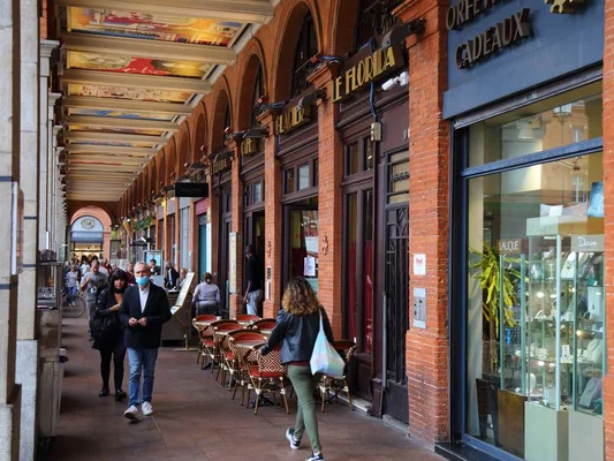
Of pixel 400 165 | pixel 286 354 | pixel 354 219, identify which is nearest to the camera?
pixel 286 354

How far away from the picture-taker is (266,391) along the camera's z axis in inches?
373

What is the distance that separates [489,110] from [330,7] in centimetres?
437

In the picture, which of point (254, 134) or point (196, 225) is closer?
point (254, 134)

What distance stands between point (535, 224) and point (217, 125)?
14.4m

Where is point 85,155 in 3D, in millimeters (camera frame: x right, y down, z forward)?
(-9665, -3297, 36104)

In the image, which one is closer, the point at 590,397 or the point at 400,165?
the point at 590,397

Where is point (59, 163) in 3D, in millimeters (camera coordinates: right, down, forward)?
(-8516, -2317, 28419)

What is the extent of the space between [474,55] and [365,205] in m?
3.25

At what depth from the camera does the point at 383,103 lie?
9.19 m

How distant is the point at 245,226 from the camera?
1680 centimetres

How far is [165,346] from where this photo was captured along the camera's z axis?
1650 cm

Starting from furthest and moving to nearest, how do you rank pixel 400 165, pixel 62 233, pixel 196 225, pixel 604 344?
pixel 62 233 > pixel 196 225 > pixel 400 165 > pixel 604 344

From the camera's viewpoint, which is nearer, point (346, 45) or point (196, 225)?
point (346, 45)

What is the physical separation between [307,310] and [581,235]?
2.37 m

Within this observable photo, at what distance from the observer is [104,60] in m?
19.0

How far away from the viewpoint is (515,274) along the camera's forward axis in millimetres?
6935

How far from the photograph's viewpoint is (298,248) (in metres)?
13.8

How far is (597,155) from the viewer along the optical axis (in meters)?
5.72

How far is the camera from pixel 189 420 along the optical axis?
887cm

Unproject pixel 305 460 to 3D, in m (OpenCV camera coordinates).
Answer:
(-0.01, 1.96, 7.03)

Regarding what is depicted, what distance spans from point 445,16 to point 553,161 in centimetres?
209

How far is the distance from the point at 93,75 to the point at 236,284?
674cm
